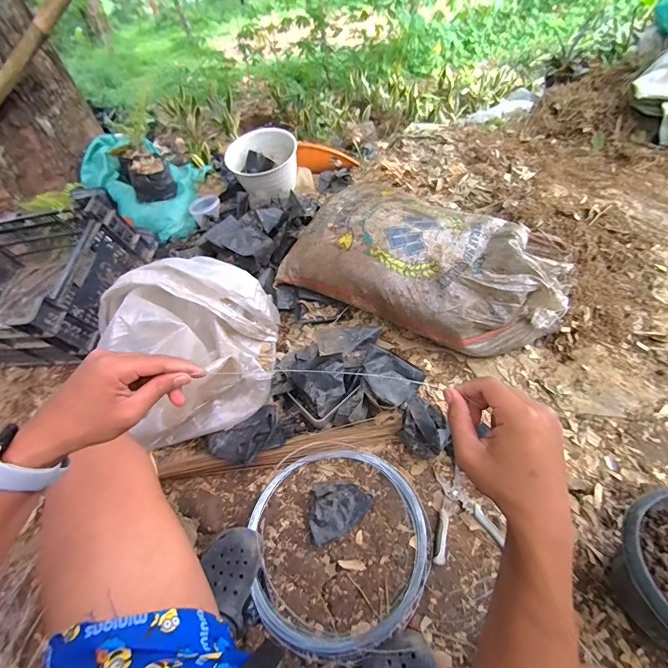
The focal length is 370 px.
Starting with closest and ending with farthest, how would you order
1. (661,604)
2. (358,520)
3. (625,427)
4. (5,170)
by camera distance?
1. (661,604)
2. (358,520)
3. (625,427)
4. (5,170)

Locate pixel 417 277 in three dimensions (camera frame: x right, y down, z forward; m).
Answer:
(0.209, -0.141, 0.920)

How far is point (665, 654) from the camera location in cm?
60.8

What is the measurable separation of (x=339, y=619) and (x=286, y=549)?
0.155m

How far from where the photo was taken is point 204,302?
2.845ft

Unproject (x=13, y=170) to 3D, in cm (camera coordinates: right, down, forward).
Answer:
(-118.9, -60.5, 136.3)

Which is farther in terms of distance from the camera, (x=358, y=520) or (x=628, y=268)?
(x=628, y=268)

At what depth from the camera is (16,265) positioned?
4.097ft

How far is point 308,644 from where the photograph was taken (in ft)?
2.086

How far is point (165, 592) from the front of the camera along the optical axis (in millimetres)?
473

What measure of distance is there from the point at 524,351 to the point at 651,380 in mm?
310

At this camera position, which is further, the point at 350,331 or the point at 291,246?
the point at 291,246

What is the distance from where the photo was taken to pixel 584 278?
3.394 ft

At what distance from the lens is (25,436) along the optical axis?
32.2 centimetres

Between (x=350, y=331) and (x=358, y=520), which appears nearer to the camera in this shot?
(x=358, y=520)

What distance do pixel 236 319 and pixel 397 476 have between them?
517mm

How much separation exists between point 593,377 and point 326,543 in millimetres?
780

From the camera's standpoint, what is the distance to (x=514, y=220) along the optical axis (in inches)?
42.20

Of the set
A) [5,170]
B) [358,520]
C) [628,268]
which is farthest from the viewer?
[5,170]

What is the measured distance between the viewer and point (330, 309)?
3.495 feet

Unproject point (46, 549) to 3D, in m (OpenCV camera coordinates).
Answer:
(-0.372, 0.279, 0.476)

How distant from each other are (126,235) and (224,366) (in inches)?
22.49

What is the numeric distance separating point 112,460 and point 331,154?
171.1 centimetres
